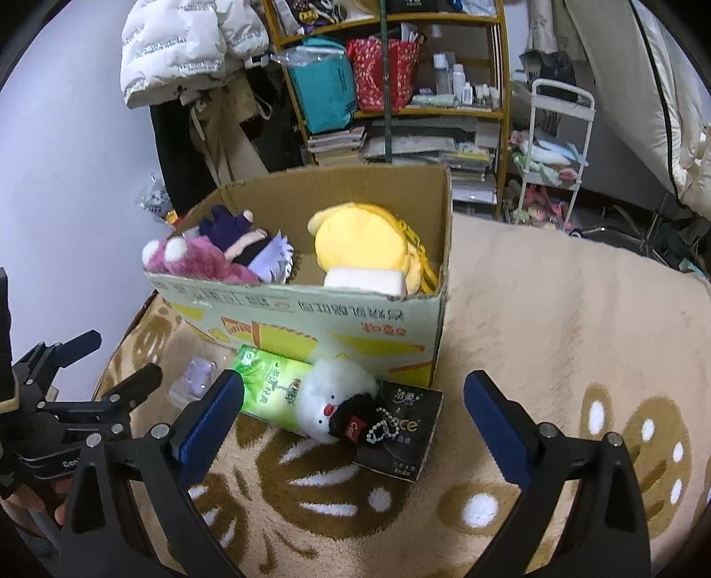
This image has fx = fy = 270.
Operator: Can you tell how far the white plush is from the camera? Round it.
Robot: 17 centimeters
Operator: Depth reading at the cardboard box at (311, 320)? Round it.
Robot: 16 centimeters
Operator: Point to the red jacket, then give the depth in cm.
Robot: not in the image
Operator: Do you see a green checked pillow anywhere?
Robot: no
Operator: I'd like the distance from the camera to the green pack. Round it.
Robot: 19 centimeters
